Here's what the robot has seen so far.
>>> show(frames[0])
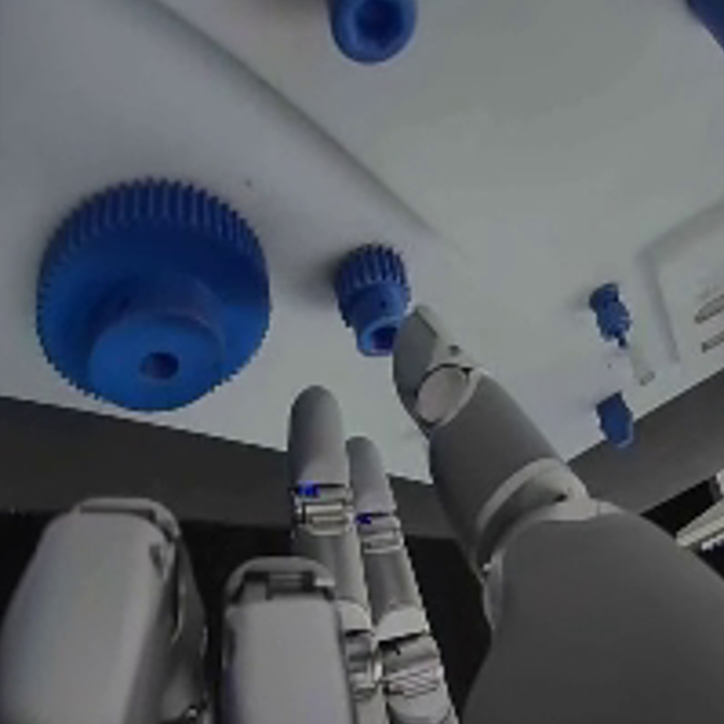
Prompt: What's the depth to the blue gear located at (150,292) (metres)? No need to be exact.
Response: 0.11 m

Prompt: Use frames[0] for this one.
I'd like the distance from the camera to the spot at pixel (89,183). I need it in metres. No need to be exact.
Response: 0.10 m

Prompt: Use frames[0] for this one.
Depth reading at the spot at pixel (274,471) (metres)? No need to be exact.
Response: 0.24 m

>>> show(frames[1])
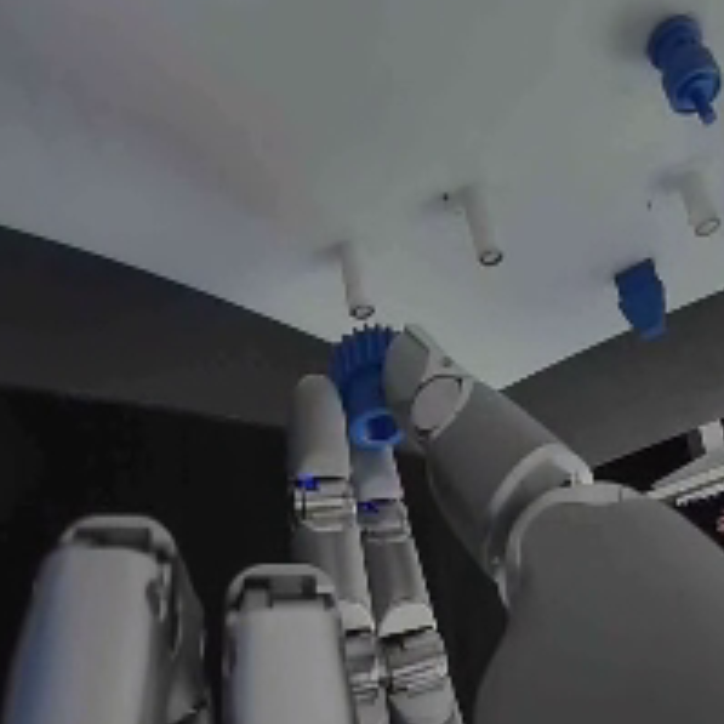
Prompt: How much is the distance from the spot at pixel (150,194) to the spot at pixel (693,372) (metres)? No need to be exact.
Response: 0.37 m

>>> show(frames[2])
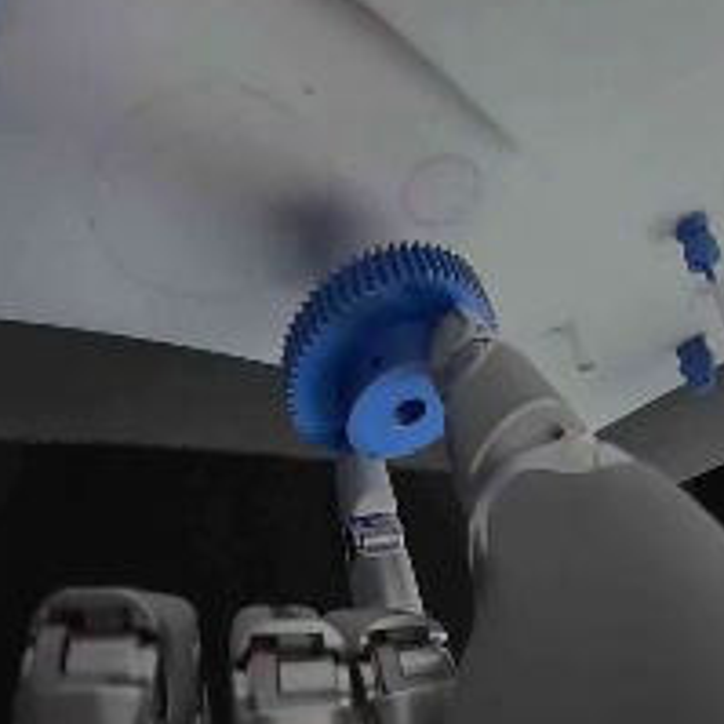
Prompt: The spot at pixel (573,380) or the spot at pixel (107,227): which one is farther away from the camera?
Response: the spot at pixel (573,380)

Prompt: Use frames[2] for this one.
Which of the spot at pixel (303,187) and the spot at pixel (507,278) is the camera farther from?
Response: the spot at pixel (507,278)

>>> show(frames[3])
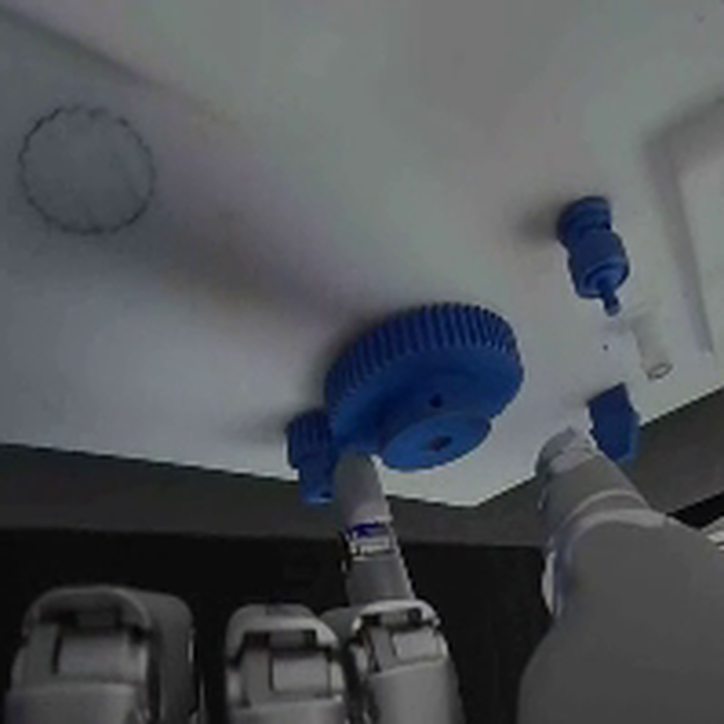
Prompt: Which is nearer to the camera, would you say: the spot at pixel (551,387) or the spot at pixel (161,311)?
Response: the spot at pixel (161,311)

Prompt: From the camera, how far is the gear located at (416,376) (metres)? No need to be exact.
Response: 0.13 m

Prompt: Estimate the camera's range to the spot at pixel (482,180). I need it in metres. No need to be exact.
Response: 0.10 m

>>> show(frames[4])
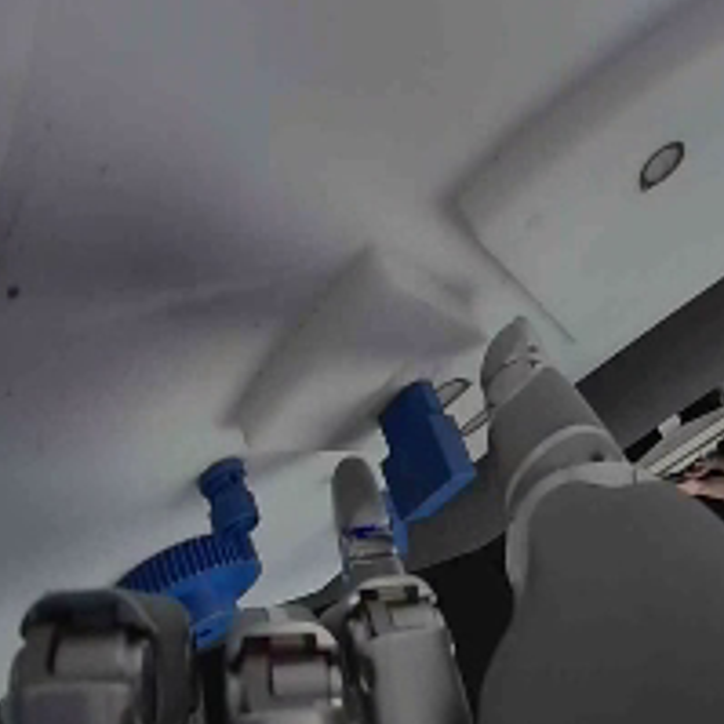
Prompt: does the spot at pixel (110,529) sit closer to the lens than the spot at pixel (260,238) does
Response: no

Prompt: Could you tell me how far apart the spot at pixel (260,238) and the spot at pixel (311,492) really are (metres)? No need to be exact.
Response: 0.11 m

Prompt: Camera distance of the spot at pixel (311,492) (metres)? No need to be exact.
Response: 0.19 m

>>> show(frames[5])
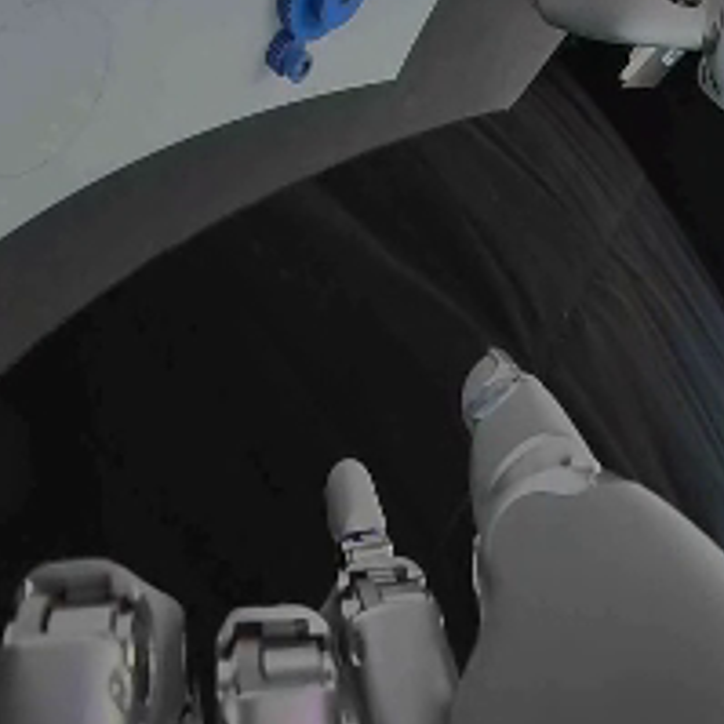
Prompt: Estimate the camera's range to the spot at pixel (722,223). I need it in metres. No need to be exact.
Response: 2.45 m

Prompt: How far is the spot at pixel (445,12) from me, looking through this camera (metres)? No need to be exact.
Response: 0.40 m

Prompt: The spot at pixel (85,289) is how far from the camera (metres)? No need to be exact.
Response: 0.28 m

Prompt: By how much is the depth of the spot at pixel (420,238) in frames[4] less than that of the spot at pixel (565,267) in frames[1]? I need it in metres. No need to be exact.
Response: 0.08 m

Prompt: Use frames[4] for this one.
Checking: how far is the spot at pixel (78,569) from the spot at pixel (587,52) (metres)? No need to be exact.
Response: 0.16 m

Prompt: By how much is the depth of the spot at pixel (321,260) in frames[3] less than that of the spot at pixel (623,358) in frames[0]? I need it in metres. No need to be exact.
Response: 0.12 m

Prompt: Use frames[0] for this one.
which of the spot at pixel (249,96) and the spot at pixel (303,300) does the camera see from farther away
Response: the spot at pixel (303,300)

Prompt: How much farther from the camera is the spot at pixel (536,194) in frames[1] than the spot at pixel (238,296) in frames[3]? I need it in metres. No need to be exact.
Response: 0.03 m

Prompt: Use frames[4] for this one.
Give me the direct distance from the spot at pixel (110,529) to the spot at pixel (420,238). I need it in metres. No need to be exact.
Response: 0.10 m

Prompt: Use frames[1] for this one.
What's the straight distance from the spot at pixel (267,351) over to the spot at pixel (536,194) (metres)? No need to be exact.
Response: 0.12 m

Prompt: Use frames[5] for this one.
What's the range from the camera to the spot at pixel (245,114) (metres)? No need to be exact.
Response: 0.30 m

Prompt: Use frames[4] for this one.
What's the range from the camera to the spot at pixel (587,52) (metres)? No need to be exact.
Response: 0.08 m

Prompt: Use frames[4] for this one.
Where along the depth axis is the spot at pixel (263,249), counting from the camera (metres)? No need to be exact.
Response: 0.09 m

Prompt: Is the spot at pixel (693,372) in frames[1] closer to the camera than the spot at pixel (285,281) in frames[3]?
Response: no

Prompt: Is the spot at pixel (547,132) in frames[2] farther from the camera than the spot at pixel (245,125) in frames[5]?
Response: no

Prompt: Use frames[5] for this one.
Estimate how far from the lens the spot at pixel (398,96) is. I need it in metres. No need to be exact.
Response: 0.46 m

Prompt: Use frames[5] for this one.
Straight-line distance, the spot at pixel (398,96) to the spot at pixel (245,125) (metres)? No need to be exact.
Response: 0.19 m

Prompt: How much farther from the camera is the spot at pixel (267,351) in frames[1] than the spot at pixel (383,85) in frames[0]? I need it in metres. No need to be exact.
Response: 0.11 m

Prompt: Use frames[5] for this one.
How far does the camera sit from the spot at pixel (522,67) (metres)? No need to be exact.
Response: 0.66 m

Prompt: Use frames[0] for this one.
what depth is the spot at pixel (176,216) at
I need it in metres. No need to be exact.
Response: 0.11 m

